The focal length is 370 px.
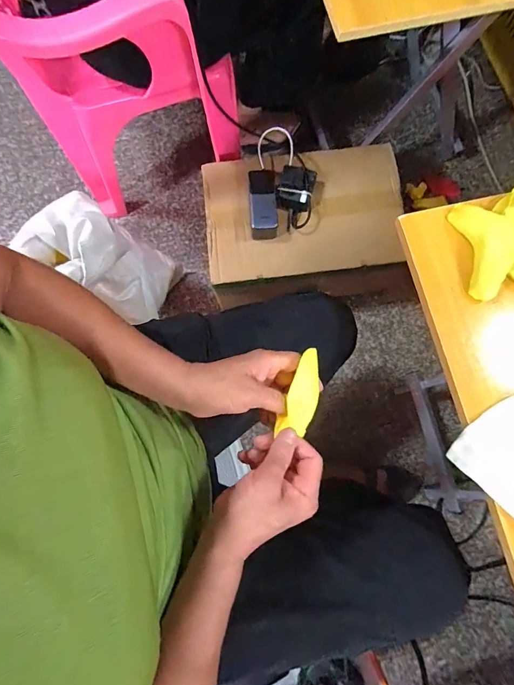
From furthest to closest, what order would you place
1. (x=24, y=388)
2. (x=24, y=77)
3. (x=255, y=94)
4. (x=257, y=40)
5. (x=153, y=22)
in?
(x=255, y=94) > (x=257, y=40) > (x=24, y=77) > (x=153, y=22) > (x=24, y=388)

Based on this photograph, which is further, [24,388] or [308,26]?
[308,26]

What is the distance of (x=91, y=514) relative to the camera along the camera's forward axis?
221 millimetres

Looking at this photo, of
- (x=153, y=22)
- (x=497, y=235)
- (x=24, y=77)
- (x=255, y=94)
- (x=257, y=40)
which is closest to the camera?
(x=497, y=235)

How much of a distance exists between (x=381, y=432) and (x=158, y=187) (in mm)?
843

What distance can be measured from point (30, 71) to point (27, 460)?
2.424ft

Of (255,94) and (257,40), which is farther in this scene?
(255,94)

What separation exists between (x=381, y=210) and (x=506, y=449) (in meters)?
0.552

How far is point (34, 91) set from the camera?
2.207 feet

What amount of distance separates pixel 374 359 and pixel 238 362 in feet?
2.039

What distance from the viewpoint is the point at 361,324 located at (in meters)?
0.899

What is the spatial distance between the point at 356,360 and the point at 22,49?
80.8 centimetres

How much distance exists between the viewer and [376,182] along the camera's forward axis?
2.552 feet

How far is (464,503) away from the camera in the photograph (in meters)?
0.774

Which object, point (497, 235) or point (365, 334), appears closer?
point (497, 235)

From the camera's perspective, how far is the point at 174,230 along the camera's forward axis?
964mm

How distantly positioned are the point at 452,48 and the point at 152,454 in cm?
84.1

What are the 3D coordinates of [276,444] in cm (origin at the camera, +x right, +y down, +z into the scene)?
(1.8, 9.1, 33.3)

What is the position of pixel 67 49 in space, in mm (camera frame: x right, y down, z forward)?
(-269, -415, 520)

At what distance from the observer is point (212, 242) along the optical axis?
75.3 cm

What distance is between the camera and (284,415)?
14.12 inches

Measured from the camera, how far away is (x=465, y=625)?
2.535 feet

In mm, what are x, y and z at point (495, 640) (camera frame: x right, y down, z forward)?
(486, 605, 757)
